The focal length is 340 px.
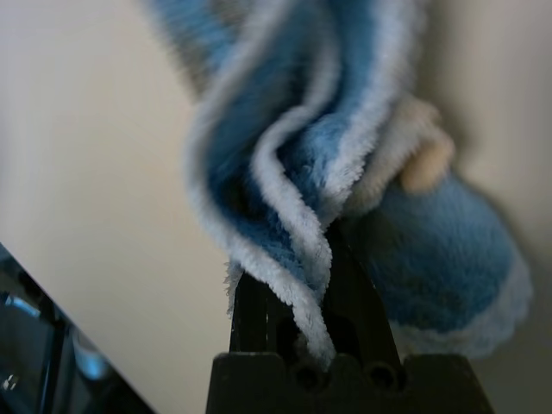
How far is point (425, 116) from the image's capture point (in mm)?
114

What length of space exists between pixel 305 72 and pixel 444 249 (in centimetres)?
8.1

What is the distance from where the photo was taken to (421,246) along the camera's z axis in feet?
0.41

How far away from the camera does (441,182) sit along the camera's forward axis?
120 millimetres

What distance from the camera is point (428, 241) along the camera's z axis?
125 millimetres

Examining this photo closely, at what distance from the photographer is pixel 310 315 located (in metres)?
0.08

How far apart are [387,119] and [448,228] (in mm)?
47

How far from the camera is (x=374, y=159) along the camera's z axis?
11.0 cm

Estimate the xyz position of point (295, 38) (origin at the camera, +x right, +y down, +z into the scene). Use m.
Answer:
(0.008, -0.058, 0.116)

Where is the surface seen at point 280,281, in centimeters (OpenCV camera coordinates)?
(0.2, 1.9, 8.6)

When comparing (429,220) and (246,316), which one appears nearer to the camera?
(246,316)

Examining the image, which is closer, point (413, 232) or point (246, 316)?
point (246, 316)

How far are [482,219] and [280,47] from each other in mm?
93

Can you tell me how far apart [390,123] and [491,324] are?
8.3 centimetres

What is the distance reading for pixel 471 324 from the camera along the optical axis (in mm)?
125

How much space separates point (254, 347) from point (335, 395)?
2.2cm

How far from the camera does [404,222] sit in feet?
0.41

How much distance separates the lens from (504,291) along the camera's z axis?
4.73 inches

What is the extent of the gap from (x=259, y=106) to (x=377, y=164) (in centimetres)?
4.5

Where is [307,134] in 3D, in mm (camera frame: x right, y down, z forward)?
(12, -24, 113)
